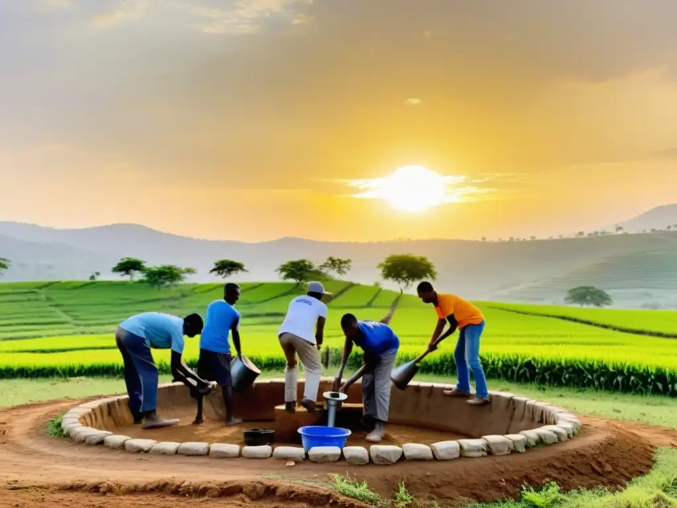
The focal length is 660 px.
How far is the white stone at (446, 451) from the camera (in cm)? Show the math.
Edge pixels: (432, 451), (460, 449)
Physical size ≈ 23.2 cm
Apparent size = √((460 - 432)² + (451 - 449)²) = 28 px
Depth = focal length · physical size / apparent size = 660 · 23.2 / 28 = 546.9 cm
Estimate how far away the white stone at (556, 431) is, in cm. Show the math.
Edge pixels: (544, 425), (566, 439)
Physical size ≈ 24.7 cm
Apparent size = √((566 - 544)² + (439 - 425)²) = 26 px
Depth = focal length · physical size / apparent size = 660 · 24.7 / 26 = 627.0 cm
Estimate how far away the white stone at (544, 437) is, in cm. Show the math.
Edge pixels: (534, 431), (557, 438)
Physical size ≈ 22.3 cm
Apparent size = √((557 - 534)² + (438 - 431)²) = 24 px
Depth = focal length · physical size / apparent size = 660 · 22.3 / 24 = 613.2 cm
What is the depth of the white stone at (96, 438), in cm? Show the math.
Edge pixels: (84, 440), (112, 433)
Physical size ≈ 27.6 cm
Apparent size = √((112 - 84)² + (440 - 433)²) = 29 px
Depth = focal length · physical size / apparent size = 660 · 27.6 / 29 = 628.1 cm
